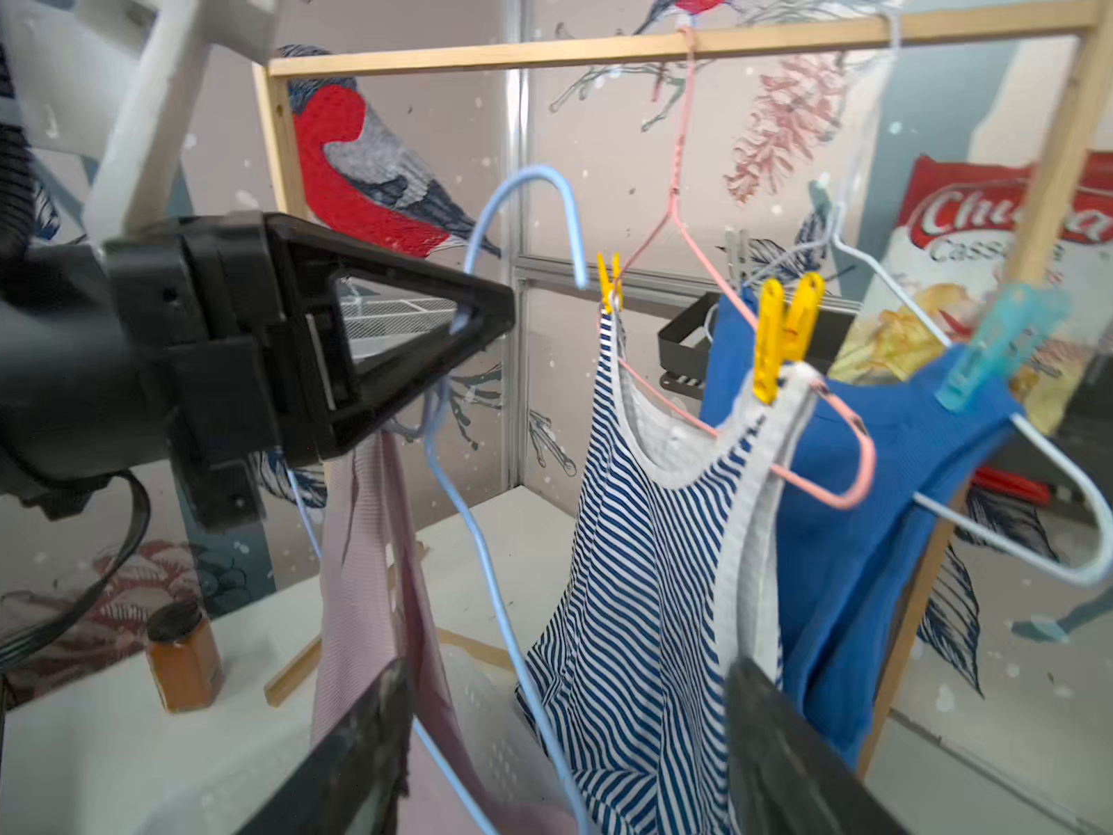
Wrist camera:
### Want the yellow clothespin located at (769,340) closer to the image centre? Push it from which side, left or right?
Right.

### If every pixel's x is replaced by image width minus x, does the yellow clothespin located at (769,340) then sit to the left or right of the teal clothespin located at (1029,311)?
Right.

